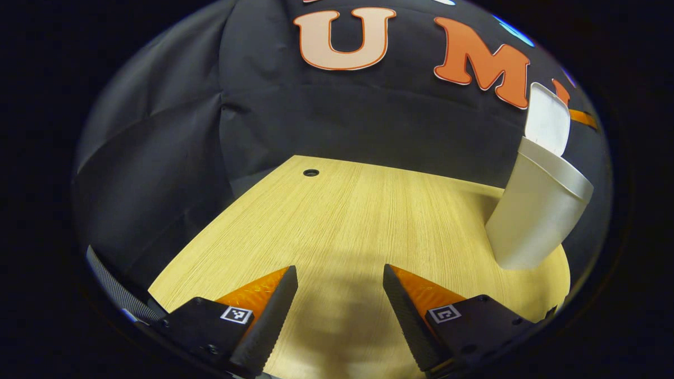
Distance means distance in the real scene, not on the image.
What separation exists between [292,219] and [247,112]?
1.505ft

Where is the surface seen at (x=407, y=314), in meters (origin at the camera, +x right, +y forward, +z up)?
(0.044, 0.080, -0.089)

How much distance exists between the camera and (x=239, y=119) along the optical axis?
51.8cm

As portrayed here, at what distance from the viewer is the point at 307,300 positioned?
22.0cm

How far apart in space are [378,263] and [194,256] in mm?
373

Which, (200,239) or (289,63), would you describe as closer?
(200,239)

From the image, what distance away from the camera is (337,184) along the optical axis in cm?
51.4

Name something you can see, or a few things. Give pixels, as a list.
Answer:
- bin (537, 211)
- raised lid (547, 127)

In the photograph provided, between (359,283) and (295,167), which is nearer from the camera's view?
(359,283)

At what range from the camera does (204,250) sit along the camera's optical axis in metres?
0.282

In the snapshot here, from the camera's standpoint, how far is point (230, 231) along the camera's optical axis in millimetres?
339

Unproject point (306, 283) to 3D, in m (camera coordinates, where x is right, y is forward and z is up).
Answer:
(-0.049, 0.247, -0.170)

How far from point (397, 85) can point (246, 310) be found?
0.593m

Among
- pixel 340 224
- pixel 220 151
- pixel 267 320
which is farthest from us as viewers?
pixel 220 151

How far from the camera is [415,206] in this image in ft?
1.395

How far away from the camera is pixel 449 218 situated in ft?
1.258

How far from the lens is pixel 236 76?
416mm

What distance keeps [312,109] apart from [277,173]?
0.878 ft
